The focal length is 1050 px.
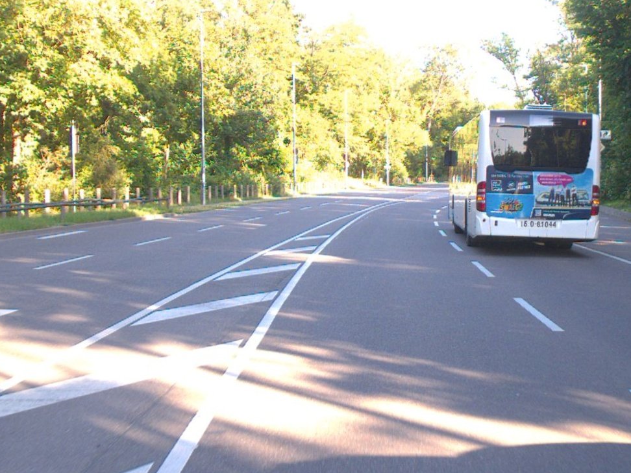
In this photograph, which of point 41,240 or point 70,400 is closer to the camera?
point 70,400

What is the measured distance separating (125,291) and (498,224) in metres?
8.44

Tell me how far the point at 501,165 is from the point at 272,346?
38.0 ft

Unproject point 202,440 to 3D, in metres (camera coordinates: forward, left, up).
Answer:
(6.35, 0.66, -1.15)

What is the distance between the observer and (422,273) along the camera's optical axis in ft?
58.0

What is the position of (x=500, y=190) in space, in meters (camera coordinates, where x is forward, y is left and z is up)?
(20.51, -3.66, 0.86)

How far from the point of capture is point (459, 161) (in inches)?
1121

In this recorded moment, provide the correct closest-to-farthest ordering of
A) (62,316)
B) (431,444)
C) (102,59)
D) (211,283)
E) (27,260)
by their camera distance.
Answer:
(431,444)
(62,316)
(211,283)
(27,260)
(102,59)

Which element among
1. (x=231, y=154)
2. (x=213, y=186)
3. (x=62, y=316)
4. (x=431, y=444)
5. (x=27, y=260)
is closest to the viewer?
(x=431, y=444)

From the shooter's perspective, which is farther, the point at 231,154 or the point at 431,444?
the point at 231,154

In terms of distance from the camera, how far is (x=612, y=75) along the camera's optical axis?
4612 cm

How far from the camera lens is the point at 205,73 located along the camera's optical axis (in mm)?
59344

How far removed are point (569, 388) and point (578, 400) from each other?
1.32ft

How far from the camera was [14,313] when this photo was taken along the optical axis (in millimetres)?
12465

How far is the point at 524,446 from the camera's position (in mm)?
6280

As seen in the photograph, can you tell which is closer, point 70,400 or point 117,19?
point 70,400

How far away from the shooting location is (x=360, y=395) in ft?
25.7

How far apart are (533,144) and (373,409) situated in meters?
14.1

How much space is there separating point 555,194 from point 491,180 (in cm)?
129

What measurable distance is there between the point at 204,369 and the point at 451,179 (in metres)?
23.8

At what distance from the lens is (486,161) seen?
20.5 m

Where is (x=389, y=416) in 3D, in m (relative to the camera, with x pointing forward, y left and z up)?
(6.99, -0.50, -1.14)

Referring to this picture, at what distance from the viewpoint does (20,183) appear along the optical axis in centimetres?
3711
